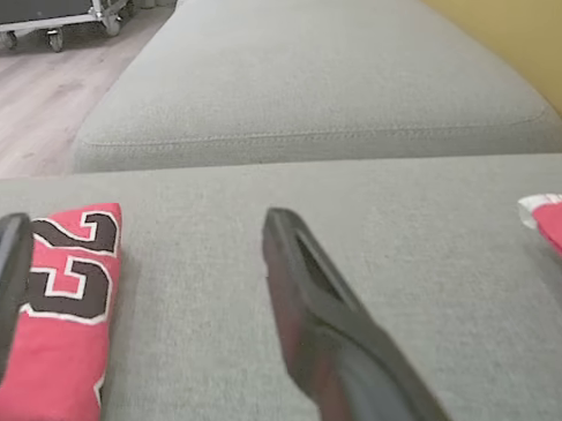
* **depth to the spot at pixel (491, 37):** 92 centimetres
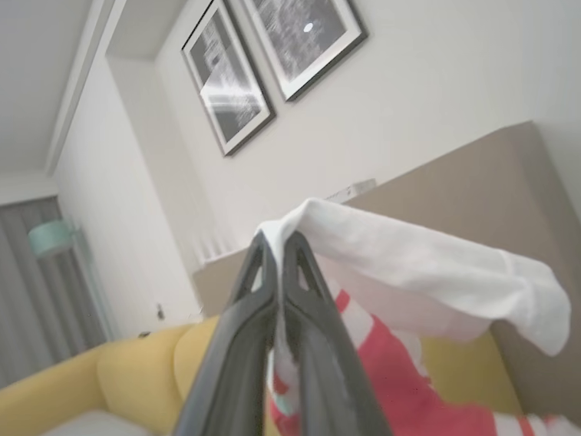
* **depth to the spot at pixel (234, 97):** 165 centimetres
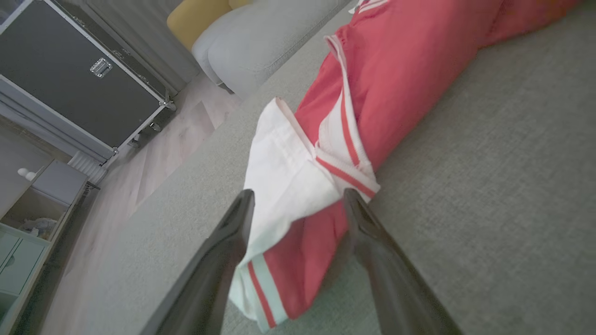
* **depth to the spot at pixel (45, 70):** 169 centimetres
